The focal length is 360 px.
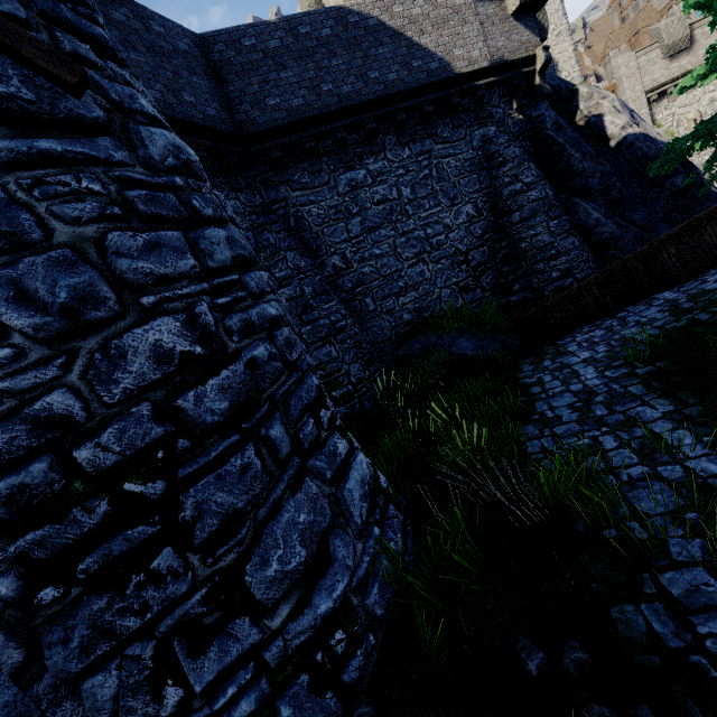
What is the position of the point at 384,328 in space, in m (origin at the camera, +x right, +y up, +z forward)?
(0.84, 0.94, 11.38)

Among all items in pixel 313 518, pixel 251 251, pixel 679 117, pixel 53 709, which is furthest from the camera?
pixel 679 117

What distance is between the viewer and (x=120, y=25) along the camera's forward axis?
716 centimetres

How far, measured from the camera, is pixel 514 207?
1173 centimetres

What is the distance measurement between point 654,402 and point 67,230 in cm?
690

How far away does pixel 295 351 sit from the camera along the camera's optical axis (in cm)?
426

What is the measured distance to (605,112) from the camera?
12.5 m

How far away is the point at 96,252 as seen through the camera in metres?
2.52

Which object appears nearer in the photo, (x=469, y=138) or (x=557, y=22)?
(x=469, y=138)

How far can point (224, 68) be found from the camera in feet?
30.3

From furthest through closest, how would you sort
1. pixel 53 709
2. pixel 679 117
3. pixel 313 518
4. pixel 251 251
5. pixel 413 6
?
pixel 679 117, pixel 413 6, pixel 251 251, pixel 313 518, pixel 53 709

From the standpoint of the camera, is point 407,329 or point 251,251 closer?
point 251,251

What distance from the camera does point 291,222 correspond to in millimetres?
10391

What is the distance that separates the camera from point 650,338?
22.4 feet

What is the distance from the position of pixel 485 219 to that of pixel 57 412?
41.7ft

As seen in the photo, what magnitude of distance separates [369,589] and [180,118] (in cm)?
949

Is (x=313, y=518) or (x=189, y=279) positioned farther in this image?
(x=313, y=518)

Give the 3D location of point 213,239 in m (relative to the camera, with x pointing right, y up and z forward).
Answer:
(-1.41, 1.16, 3.49)

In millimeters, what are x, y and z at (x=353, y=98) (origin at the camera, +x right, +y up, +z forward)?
(-143, 7396, 10180)

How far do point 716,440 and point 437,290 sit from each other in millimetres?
8529

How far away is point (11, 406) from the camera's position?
7.02 feet

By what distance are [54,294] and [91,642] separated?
2.26m

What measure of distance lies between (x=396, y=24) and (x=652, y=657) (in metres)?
14.2
